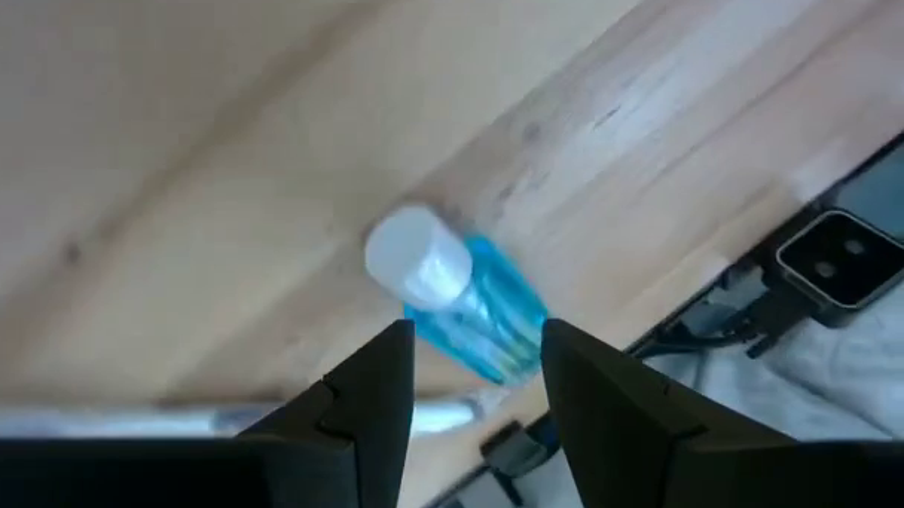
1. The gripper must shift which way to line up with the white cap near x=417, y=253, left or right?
left
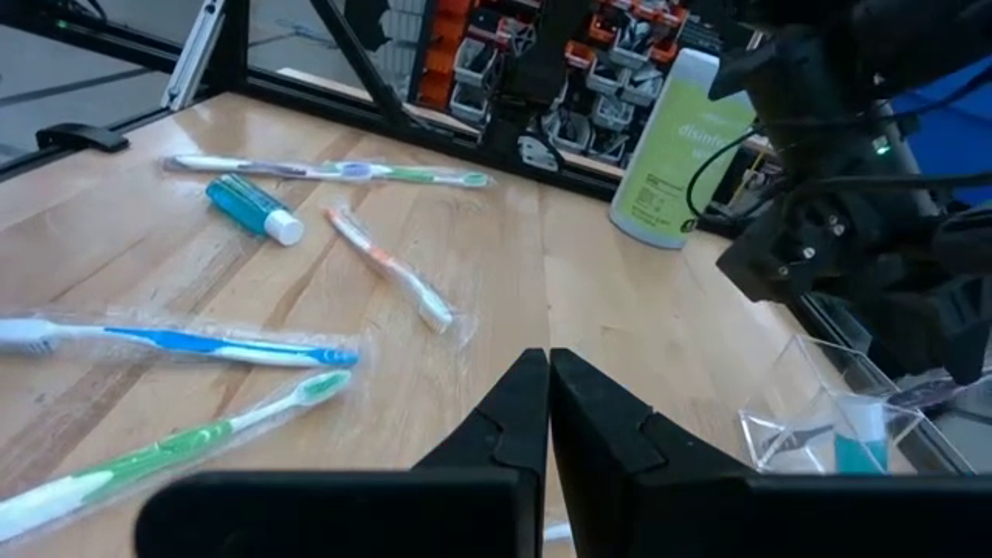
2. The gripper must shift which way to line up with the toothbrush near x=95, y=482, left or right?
left
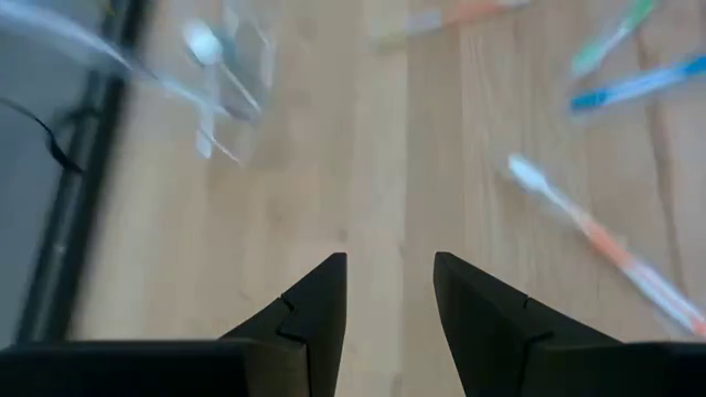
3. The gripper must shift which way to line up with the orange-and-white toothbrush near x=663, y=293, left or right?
right
